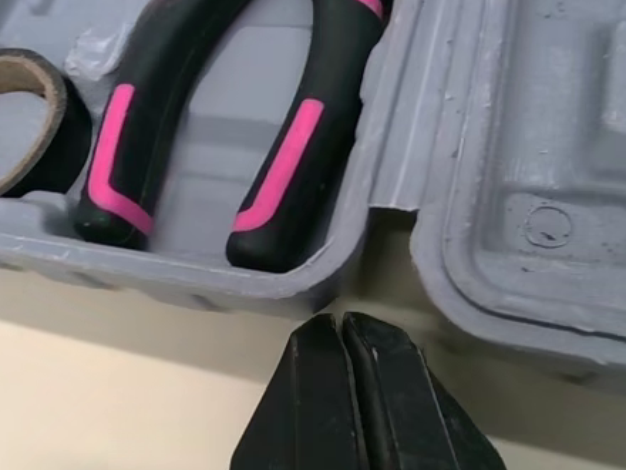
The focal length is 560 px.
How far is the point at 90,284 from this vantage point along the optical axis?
11.0cm

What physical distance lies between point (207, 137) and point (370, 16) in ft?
0.131

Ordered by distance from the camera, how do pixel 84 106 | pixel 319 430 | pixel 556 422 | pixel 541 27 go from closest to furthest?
pixel 319 430 → pixel 556 422 → pixel 541 27 → pixel 84 106

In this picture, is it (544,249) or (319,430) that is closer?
(319,430)

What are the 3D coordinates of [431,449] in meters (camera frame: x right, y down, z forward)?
(0.013, 0.024, 0.062)

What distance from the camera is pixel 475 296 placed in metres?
0.079

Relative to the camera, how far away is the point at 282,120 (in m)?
0.114

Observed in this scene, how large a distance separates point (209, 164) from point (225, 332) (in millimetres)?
34

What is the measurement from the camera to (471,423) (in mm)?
70

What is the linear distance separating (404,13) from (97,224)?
0.227 feet

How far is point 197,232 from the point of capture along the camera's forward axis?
0.108 m

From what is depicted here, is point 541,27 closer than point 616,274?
No

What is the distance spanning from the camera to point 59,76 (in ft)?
0.416

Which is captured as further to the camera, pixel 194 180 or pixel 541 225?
pixel 194 180

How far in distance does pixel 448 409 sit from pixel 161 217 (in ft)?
0.220

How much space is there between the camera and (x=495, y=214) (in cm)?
9.5

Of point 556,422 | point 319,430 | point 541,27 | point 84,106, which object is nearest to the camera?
point 319,430

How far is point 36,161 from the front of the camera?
0.116 metres

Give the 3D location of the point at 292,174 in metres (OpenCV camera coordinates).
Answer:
(-0.004, -0.010, 0.096)

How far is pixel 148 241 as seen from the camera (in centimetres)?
11.0

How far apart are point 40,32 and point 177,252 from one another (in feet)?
0.259

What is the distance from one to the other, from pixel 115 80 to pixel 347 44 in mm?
49

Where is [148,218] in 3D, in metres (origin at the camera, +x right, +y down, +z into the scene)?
(-0.032, -0.003, 0.110)
